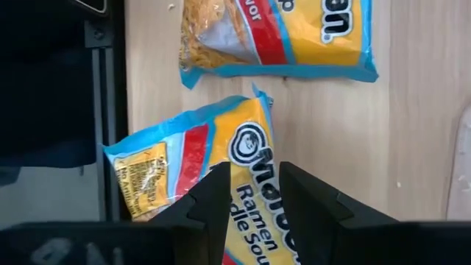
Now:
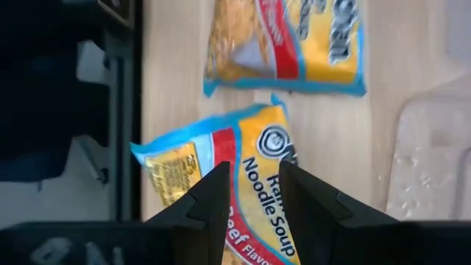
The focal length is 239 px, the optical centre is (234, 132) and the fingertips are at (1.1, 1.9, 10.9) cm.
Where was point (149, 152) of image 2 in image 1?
[121, 152]
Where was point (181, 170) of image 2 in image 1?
[149, 174]
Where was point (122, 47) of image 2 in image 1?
[102, 36]
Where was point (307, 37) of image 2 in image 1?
[293, 7]
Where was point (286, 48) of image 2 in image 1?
[266, 24]
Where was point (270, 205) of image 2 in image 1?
[242, 220]
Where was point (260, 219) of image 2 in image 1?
[233, 236]
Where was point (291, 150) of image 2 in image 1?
[266, 155]
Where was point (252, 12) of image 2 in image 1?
out of view
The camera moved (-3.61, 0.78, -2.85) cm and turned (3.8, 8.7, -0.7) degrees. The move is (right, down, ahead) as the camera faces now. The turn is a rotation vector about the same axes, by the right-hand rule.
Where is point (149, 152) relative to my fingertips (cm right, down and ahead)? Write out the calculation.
In image 1: (121, 152)
Lens distortion: small
With the camera's turn undone = (121, 152) rotated by (-3.8, -8.7, 0.7) degrees = (71, 169)
Shift in x = 71 - 149 = -78 px
Pixels from centre = 71 - 234 = -163 px
Depth = (focal length * move right - pixels from centre * move ahead) / shift = (239 * (-3.61) - (-163) * (-2.85)) / (-78) = (-862.79 - 464.55) / (-78) = -1327.34 / (-78) = 17.0 cm
Right of the camera = (x - centre x) * depth / focal length = (149 - 234) * 17.0 / 239 = -6.0 cm
Down from the camera = (y - centre y) * depth / focal length = (152 - 132) * 17.0 / 239 = 1.4 cm
Offset = (right, down, depth) - fingertips = (-6.0, 1.4, 17.0) - (1.1, 1.9, 10.9) = (-7.1, -0.5, 6.1) cm
Would the fingertips close on that exact spot? no
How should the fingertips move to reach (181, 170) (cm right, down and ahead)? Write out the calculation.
In image 1: (149, 174)
Lens distortion: small
With the camera's turn undone = (149, 174) rotated by (-3.8, -8.7, 0.7) degrees = (103, 193)
Shift in x = 103 - 181 = -78 px
Pixels from centre = 103 - 234 = -131 px
Depth = (focal length * move right - pixels from centre * move ahead) / shift = (239 * (-3.61) - (-131) * (-2.85)) / (-78) = (-862.79 - 373.35) / (-78) = -1236.14 / (-78) = 15.8 cm
Right of the camera = (x - centre x) * depth / focal length = (181 - 234) * 15.8 / 239 = -3.5 cm
Down from the camera = (y - centre y) * depth / focal length = (170 - 132) * 15.8 / 239 = 2.5 cm
Offset = (right, down, depth) - fingertips = (-3.5, 2.5, 15.8) - (1.1, 1.9, 10.9) = (-4.6, 0.6, 4.9) cm
Would the fingertips close on that exact spot? no
